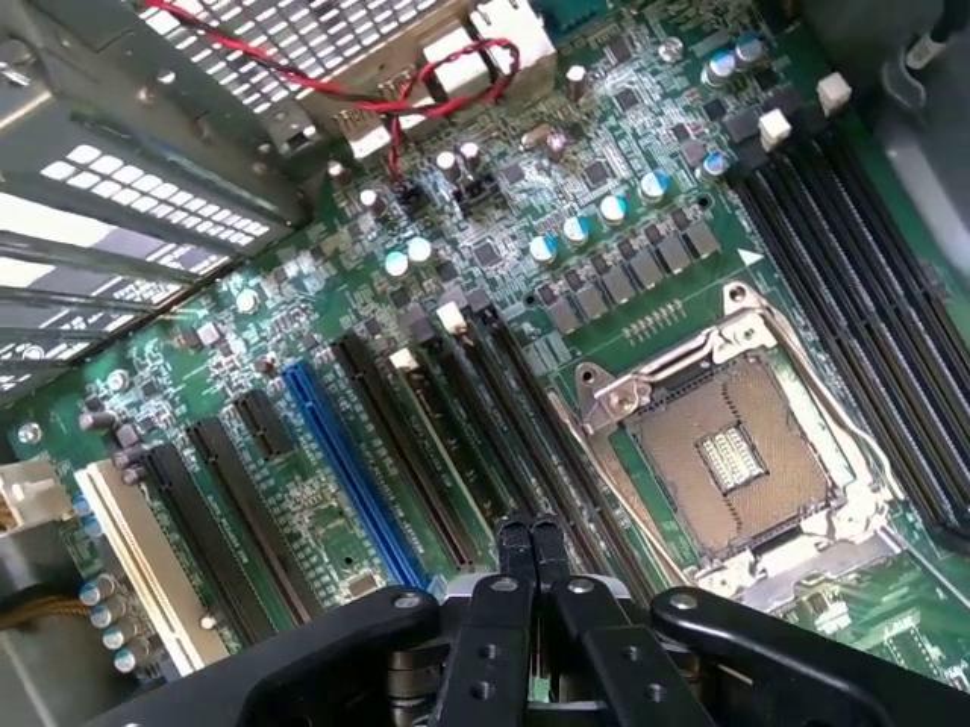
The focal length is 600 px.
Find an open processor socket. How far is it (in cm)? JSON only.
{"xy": [734, 462], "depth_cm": 19.9}
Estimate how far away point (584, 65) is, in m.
0.201
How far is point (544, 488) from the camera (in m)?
0.202
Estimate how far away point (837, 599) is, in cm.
19.8
